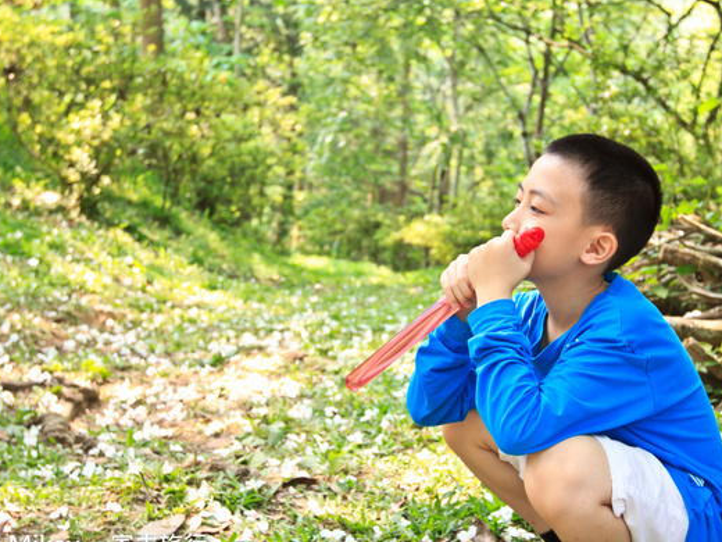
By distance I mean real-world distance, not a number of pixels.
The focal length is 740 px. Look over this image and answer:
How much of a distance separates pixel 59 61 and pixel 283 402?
5448 mm

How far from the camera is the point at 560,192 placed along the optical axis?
1980mm

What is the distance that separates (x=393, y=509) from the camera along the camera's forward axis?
9.26 feet

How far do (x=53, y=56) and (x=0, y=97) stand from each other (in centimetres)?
69

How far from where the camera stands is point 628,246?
203 cm

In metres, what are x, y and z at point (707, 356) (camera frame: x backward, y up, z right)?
(-3.42, -0.40, 1.62)

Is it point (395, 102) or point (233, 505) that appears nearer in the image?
point (233, 505)

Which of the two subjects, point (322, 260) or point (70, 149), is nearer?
point (70, 149)

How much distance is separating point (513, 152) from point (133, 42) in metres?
9.31

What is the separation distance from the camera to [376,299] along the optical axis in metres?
8.89

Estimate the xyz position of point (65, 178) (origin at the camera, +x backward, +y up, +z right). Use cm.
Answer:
(-780, 95, -304)

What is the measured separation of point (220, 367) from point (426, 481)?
2.27 meters

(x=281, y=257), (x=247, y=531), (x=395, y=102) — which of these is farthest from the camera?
(x=395, y=102)

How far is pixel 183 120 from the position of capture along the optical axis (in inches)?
371

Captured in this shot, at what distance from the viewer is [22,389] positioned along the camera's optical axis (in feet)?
13.2

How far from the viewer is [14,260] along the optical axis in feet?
20.0

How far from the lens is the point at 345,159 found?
55.8 ft

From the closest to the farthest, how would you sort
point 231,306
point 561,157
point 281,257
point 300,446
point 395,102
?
point 561,157
point 300,446
point 231,306
point 281,257
point 395,102

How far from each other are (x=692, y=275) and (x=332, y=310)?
398 cm

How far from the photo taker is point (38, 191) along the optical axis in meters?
7.77

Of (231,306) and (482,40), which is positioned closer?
(231,306)

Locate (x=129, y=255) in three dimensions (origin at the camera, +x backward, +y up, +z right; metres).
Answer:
(-7.55, 0.16, -2.32)

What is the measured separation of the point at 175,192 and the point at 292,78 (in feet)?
29.9
